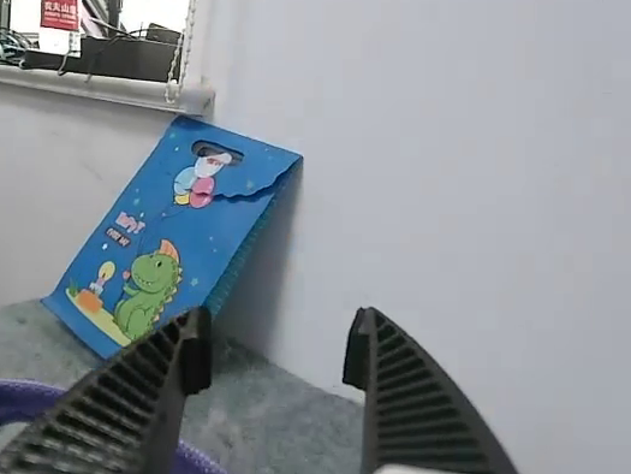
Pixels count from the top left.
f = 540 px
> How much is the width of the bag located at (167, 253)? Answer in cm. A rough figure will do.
About 26 cm.
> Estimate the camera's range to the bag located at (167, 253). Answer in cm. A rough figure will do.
About 54 cm.
